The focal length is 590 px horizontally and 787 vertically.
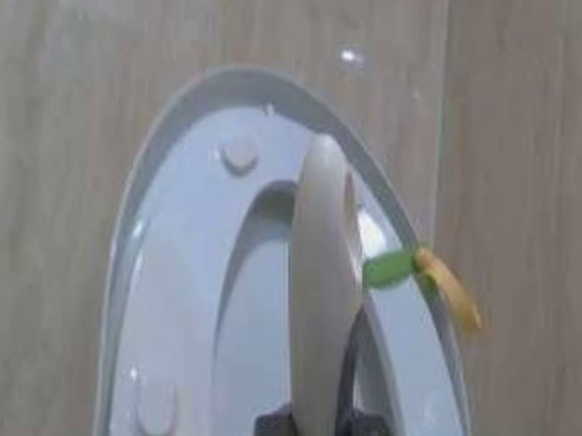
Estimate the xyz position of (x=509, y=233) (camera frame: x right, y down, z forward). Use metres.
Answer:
(0.366, 0.020, 0.979)

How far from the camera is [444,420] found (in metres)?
0.590

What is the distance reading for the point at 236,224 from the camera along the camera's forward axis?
56.6 cm

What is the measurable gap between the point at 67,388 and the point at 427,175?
69.7 cm

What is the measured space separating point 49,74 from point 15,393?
311 millimetres

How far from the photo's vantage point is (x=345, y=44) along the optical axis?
1.035m

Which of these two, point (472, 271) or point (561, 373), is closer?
point (561, 373)

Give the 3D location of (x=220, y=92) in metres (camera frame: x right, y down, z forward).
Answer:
(-0.077, -0.101, 0.639)

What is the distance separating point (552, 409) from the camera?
86.0 centimetres

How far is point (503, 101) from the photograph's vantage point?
1034 millimetres

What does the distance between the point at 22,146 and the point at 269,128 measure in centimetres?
33.6

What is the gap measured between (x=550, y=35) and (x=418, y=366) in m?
0.587

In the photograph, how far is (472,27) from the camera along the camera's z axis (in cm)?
113.0

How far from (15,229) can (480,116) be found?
789mm

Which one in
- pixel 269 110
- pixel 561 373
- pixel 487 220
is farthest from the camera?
pixel 487 220

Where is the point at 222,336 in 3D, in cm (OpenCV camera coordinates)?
(-6.8, 8.6, 56.7)

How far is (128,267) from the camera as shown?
49.5 cm

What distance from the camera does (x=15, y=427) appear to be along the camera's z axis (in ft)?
2.327

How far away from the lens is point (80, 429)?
747 millimetres

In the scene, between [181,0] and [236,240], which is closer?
[236,240]

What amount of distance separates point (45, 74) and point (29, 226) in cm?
15.3

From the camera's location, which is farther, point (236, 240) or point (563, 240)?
point (563, 240)

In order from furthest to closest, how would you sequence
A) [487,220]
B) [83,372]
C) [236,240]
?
[487,220] > [83,372] > [236,240]
